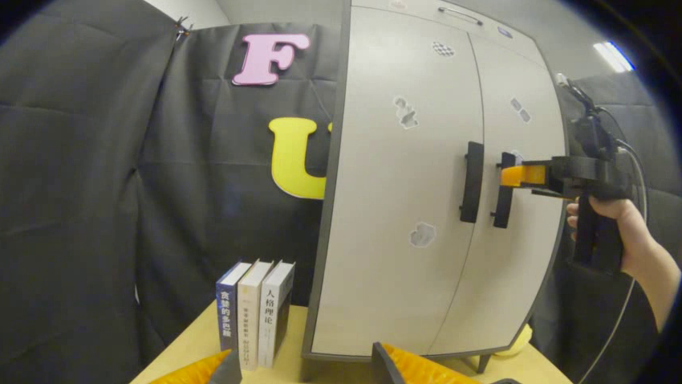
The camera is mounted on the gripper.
Looking through the camera, pixel 291,130 is about 87.1 centimetres away.
Along the camera's viewing axis, pixel 390,380 is 9.3 centimetres out.
Measured in 3D, the distance from pixel 200,96 to pixel 240,248 is 70.5 centimetres.
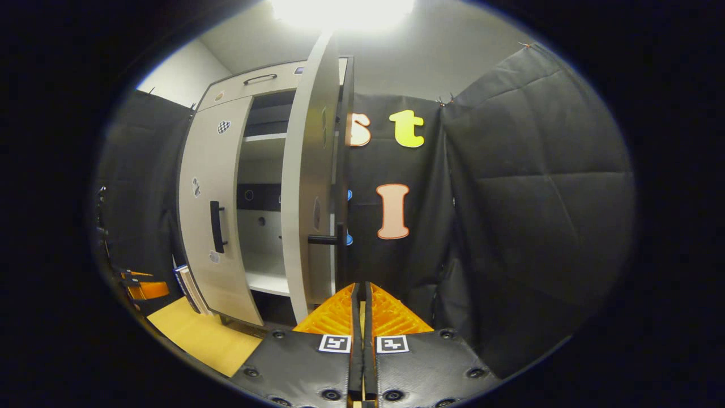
Looking through the camera, pixel 443,176 is about 85.7 centimetres away.
Along the camera's viewing axis, pixel 503,212 is 48.1 centimetres out.
Measured in 3D, the distance from pixel 233,135 to pixel 420,181 is 81.4 centimetres.
